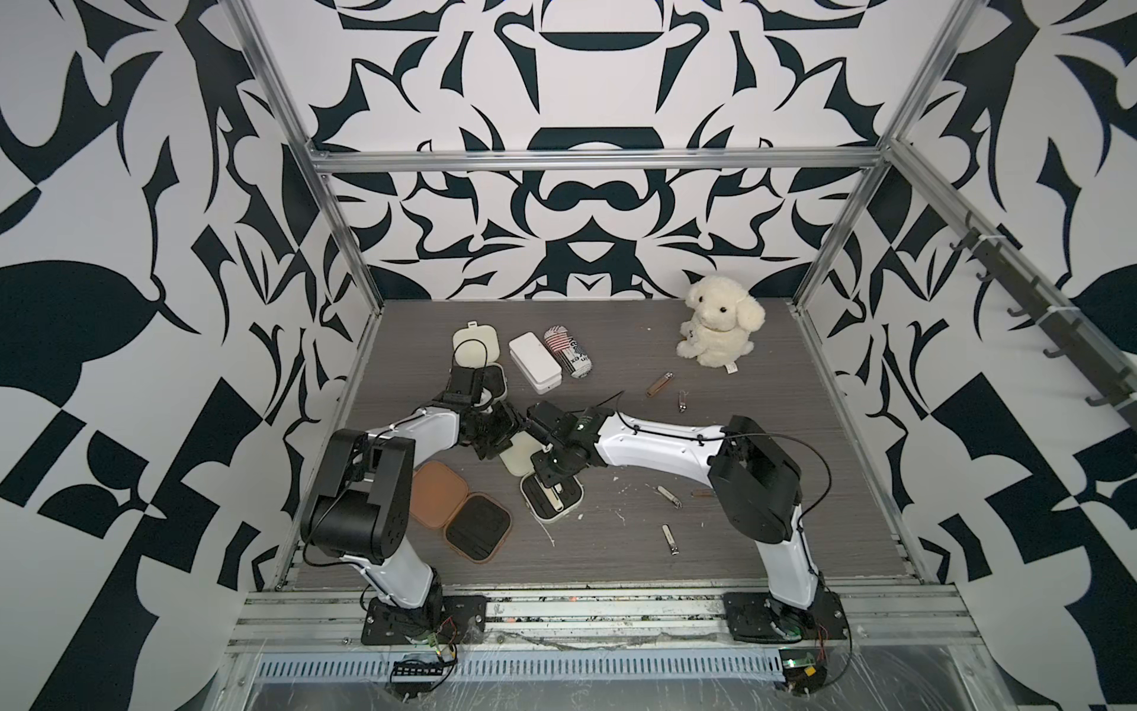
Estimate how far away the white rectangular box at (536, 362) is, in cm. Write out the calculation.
Edge pixels: (518, 335), (555, 390)
Physical span ≈ 16.2 cm
Span in the image = √((555 − 518)² + (390 − 335)²) = 66 px
Focal length ≈ 450 px
Depth = focal length × physical span / span in the image = 450 × 16.2 / 66 = 110.5 cm
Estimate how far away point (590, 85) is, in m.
0.848
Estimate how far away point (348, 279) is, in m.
1.157
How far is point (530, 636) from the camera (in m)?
0.746
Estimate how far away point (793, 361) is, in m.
1.119
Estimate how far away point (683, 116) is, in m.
0.895
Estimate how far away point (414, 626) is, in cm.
68.6
